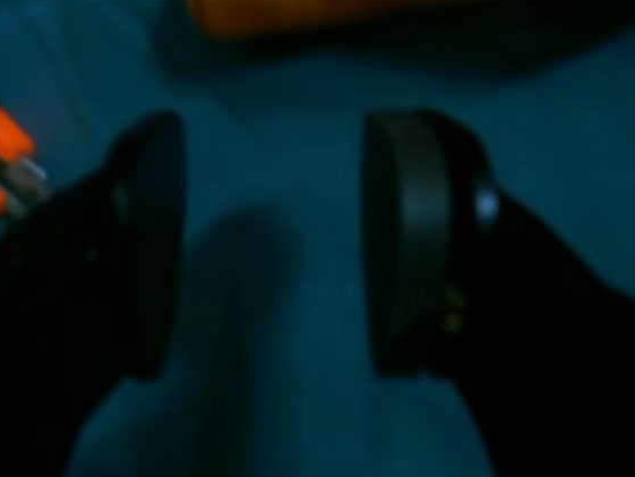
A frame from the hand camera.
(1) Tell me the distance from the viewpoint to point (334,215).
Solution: about 6 inches
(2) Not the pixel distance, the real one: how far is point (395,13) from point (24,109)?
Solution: about 5 inches
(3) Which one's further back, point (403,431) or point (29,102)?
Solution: point (29,102)
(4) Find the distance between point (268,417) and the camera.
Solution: about 6 inches
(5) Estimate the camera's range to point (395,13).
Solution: about 5 inches
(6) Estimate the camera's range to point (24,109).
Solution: about 7 inches
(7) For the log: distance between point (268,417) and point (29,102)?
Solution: about 5 inches
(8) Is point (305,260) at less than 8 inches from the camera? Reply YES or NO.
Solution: YES
